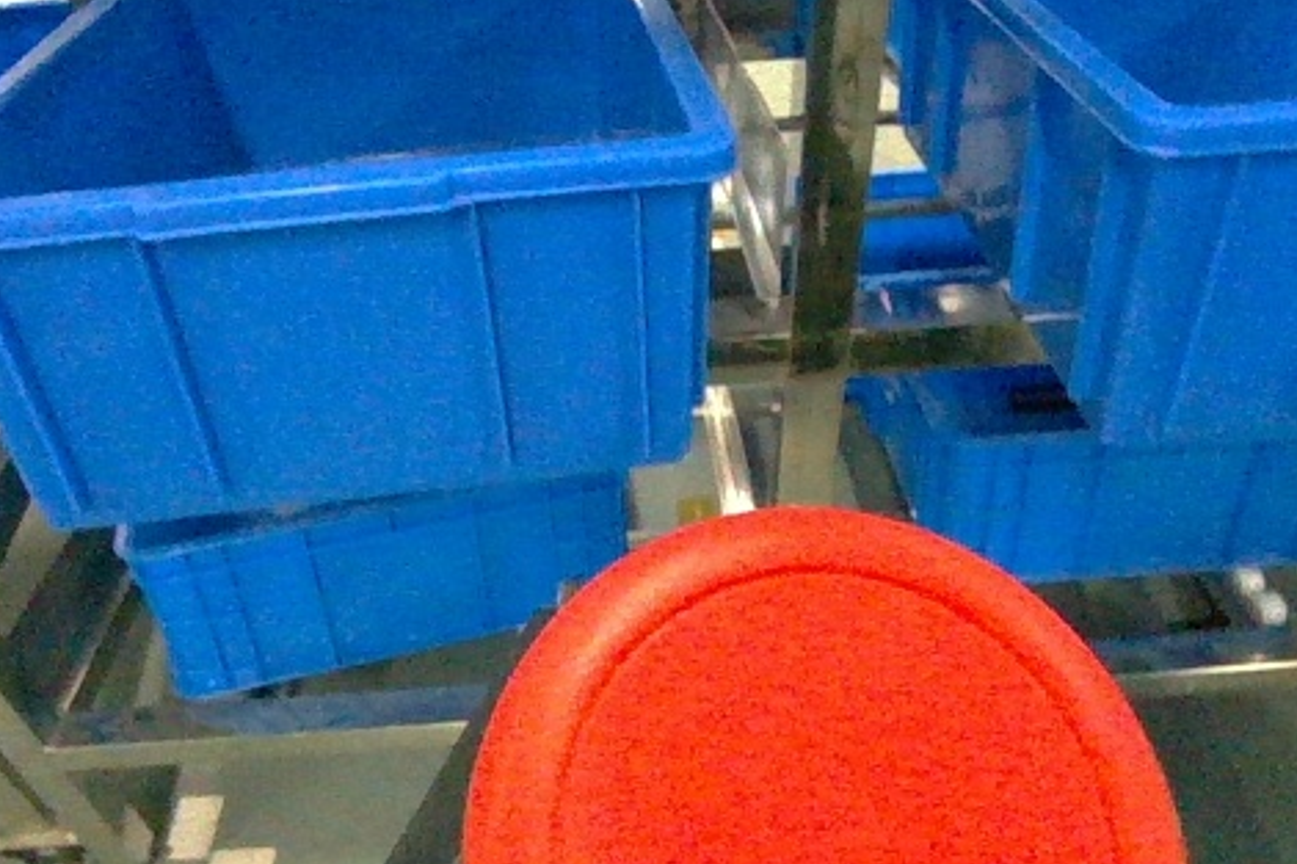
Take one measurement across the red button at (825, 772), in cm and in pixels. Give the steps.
Actual size ≈ 4.1 cm
Edges: (473, 772), (1163, 772)
Size in pixels = 1163 - 473 = 690 px
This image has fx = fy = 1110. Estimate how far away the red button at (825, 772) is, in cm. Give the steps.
Distance from the camera = focal length * actual size / size in pixels = 1110 * 4.1 / 690 = 6.6 cm
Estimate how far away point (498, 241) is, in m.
0.460
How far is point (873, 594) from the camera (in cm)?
6.8
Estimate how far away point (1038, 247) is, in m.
0.600
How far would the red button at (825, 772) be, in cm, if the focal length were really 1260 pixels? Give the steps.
Distance from the camera = focal length * actual size / size in pixels = 1260 * 4.1 / 690 = 7.5 cm
